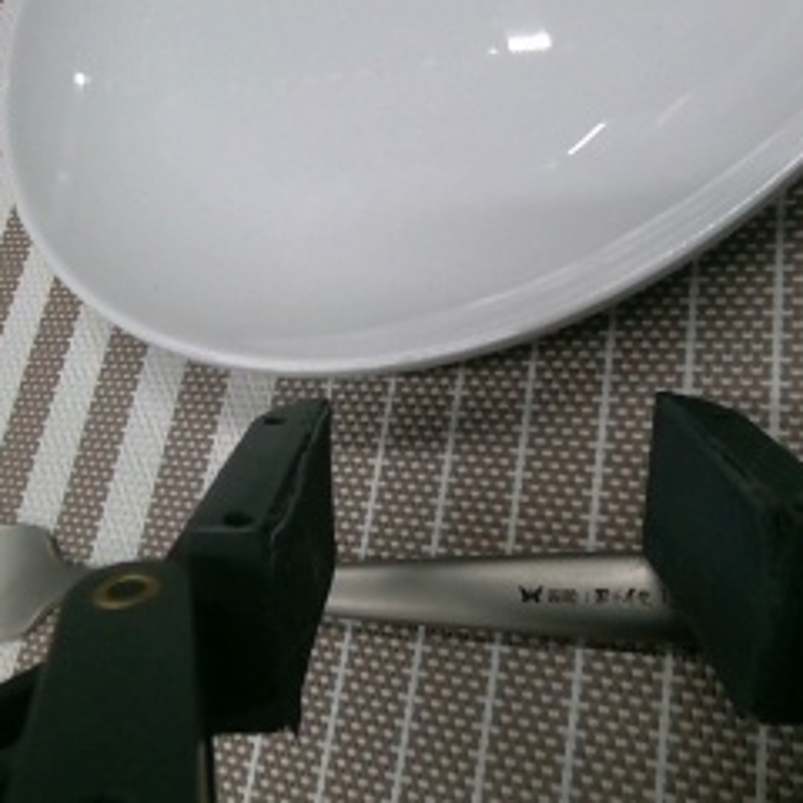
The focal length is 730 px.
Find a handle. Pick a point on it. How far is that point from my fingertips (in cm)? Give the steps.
Where the fingertips would meet: pixel (491, 443), depth ≈ 11.2 cm
Handle: pixel (513, 600), depth ≈ 10.8 cm
Ahead = object depth - fingertip depth = 10.8 - 11.2 = -0.4 cm
Right of the fingertips ≈ 0.3 cm
Down from the fingertips ≈ 2.3 cm
Distance = sqrt(ahead^2 + right^2 + down^2) = sqrt((-0.4)^2 + 0.3^2 + 2.3^2) = 2.4 cm
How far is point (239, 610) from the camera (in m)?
0.070
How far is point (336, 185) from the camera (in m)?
0.149
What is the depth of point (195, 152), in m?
0.163
